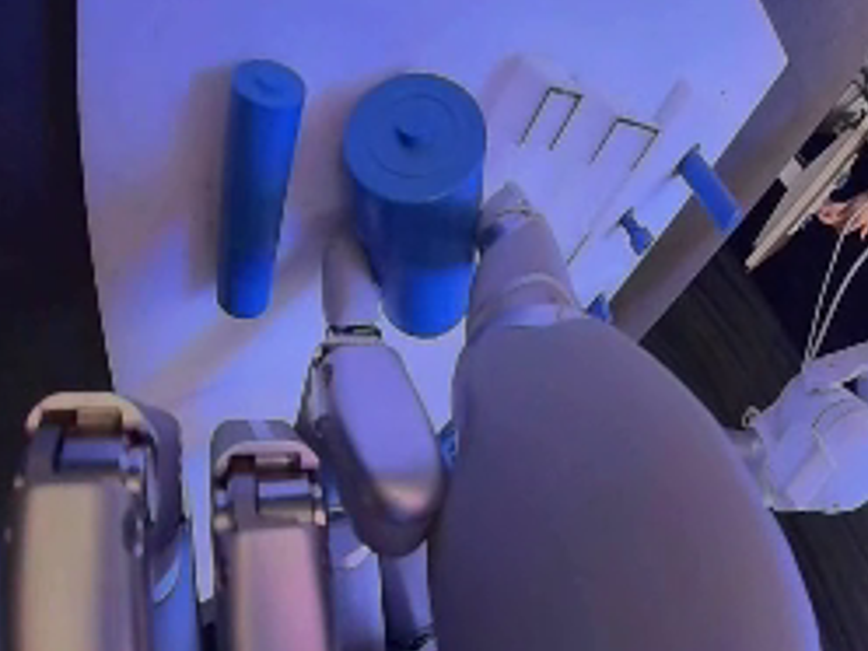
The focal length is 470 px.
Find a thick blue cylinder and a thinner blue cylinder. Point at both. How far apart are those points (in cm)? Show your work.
Thick blue cylinder: pixel (421, 180), depth ≈ 9.7 cm
Thinner blue cylinder: pixel (260, 180), depth ≈ 8.5 cm
Difference in the image plane ≈ 3.1 cm
Depth difference = 9.7 - 8.5 = 1.2 cm
Total distance = √(difference in the image plane² + depth difference²) = √(3.1² + 1.2²) = 3.3 cm
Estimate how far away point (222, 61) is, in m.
0.076
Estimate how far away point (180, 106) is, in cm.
7.6
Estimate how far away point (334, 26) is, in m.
0.086
